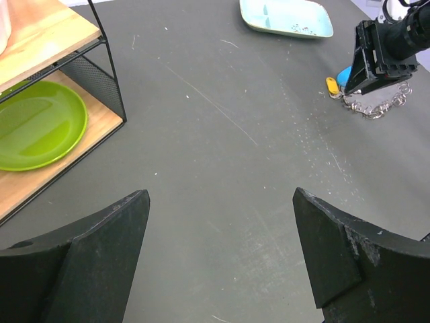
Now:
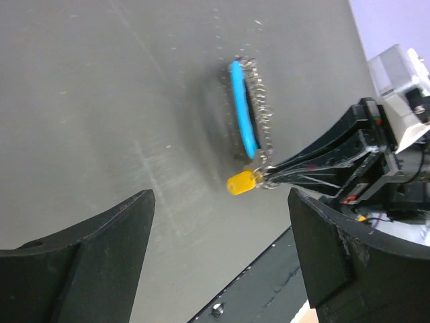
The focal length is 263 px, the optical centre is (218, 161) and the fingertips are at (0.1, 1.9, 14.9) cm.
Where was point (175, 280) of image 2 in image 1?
[284, 294]
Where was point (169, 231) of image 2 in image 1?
[274, 252]
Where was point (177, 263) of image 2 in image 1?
[284, 279]
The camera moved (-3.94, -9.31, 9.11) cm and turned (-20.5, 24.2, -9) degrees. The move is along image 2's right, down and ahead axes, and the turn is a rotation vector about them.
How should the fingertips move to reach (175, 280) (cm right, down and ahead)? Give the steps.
In image 1: (284, 294)
Lens distortion: small
Without the rotation = (284, 294) rotated by (20.5, -24.2, 9) degrees = (157, 188)
Shift in y = 188 − 280 = -92 px
Pixels from centre = 188 − 161 = 27 px
Depth = (focal length × move down − pixels from centre × move ahead) ÷ shift = (263 × (-9.31) − 27 × 9.11) ÷ (-92) = (-2448.53 − 245.97) ÷ (-92) = -2694.5 ÷ (-92) = 29.3 cm
Right of the camera = (x − centre x) × depth ÷ focal length = (175 − 218) × 29.3 ÷ 263 = -4.8 cm
Down from the camera = (y − centre y) × depth ÷ focal length = (280 − 161) × 29.3 ÷ 263 = 13.3 cm
From the fingertips = (right, down, depth) − fingertips = (-4.8, 13.3, 29.3) − (0.1, 1.9, 14.9) = (-4.9, 11.4, 14.4) cm
Between the fingers? no
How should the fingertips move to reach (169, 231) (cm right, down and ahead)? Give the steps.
In image 1: (274, 252)
Lens distortion: small
Without the rotation = (274, 252) rotated by (20.5, -24.2, 9) degrees = (153, 152)
Shift in y = 152 − 231 = -79 px
Pixels from centre = 152 − 161 = -9 px
Depth = (focal length × move down − pixels from centre × move ahead) ÷ shift = (263 × (-9.31) − (-9) × 9.11) ÷ (-79) = (-2448.53 − (-81.99)) ÷ (-79) = -2366.54 ÷ (-79) = 30.0 cm
Right of the camera = (x − centre x) × depth ÷ focal length = (169 − 218) × 30.0 ÷ 263 = -5.6 cm
Down from the camera = (y − centre y) × depth ÷ focal length = (231 − 161) × 30.0 ÷ 263 = 8.0 cm
From the fingertips = (right, down, depth) − fingertips = (-5.6, 8.0, 30.0) − (0.1, 1.9, 14.9) = (-5.7, 6.1, 15.1) cm
Between the fingers? no
